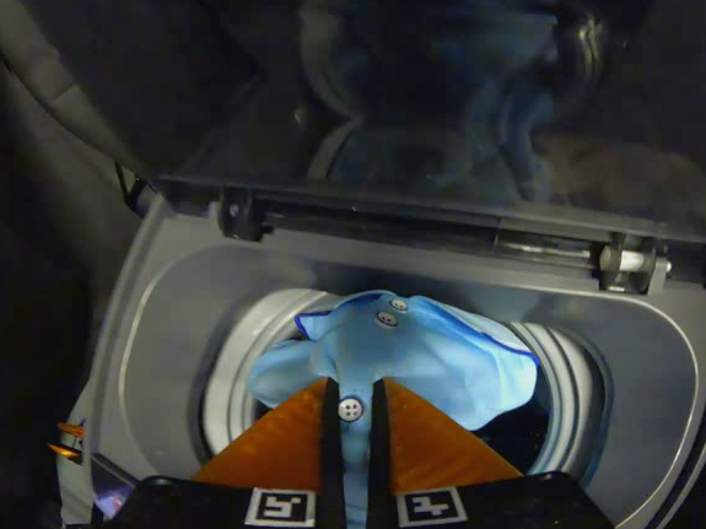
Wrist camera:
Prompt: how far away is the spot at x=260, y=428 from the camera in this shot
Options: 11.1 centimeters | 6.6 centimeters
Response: 11.1 centimeters

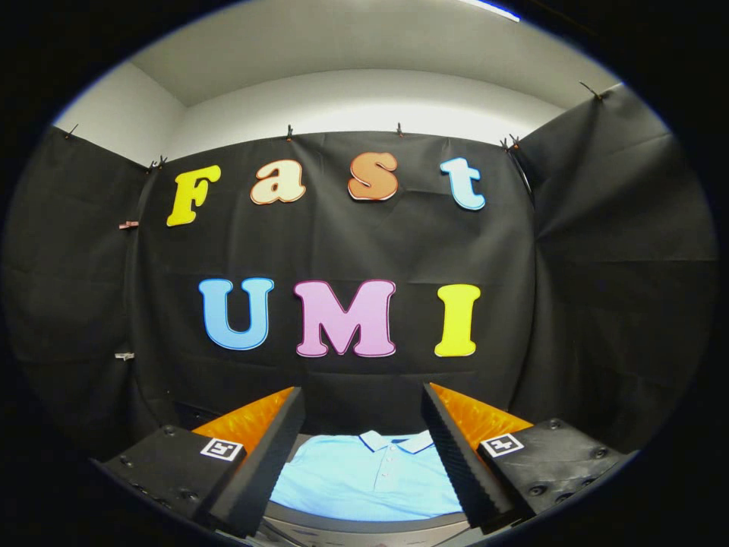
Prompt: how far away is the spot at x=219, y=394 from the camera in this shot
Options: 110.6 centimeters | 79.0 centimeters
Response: 79.0 centimeters

